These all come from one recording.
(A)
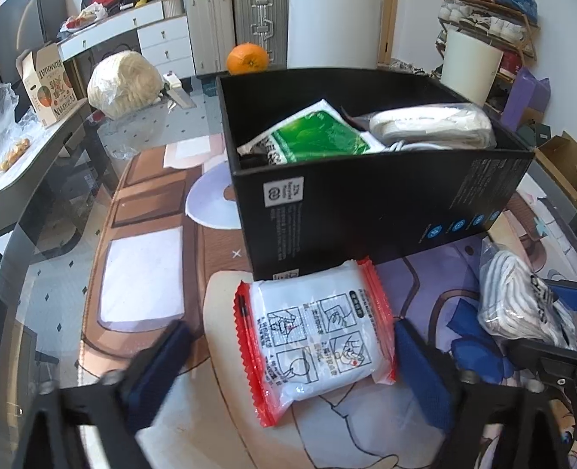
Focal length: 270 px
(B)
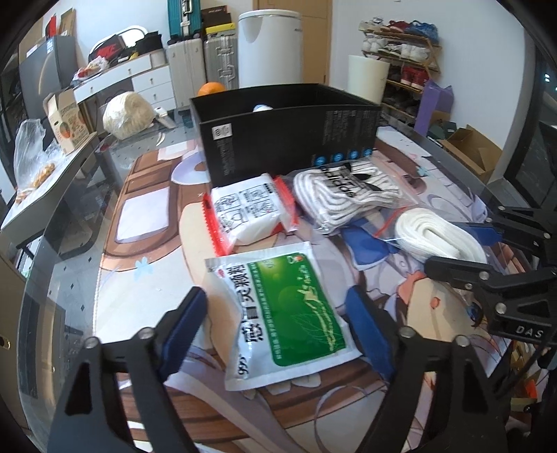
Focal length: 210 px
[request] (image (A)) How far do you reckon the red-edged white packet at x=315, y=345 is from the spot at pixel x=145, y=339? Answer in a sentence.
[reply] In the real scene, the red-edged white packet at x=315, y=345 and the spot at pixel x=145, y=339 are separated by 9 centimeters, point to point.
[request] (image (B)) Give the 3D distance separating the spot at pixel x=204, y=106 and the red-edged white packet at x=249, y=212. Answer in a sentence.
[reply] The distance separating the spot at pixel x=204, y=106 and the red-edged white packet at x=249, y=212 is roughly 16 centimeters.
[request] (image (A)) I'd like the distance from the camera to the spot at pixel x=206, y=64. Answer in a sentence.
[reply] Along the camera's viewing axis, the spot at pixel x=206, y=64 is 146 centimeters out.
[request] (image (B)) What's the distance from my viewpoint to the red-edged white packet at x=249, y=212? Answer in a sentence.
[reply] The range from the camera to the red-edged white packet at x=249, y=212 is 14 centimeters.
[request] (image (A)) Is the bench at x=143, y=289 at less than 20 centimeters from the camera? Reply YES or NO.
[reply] YES.
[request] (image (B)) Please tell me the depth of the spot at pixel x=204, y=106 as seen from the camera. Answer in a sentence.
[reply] Measured from the camera, the spot at pixel x=204, y=106 is 20 centimeters away.
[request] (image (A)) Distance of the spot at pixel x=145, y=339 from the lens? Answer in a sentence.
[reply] The spot at pixel x=145, y=339 has a depth from the camera of 11 centimeters.
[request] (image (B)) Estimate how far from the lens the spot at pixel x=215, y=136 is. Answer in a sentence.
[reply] Relative to the camera, the spot at pixel x=215, y=136 sits at a depth of 13 centimeters.
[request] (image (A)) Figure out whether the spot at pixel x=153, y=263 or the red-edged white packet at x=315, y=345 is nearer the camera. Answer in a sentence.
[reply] From the camera's viewpoint, the closer of the red-edged white packet at x=315, y=345 and the spot at pixel x=153, y=263 is the red-edged white packet at x=315, y=345.
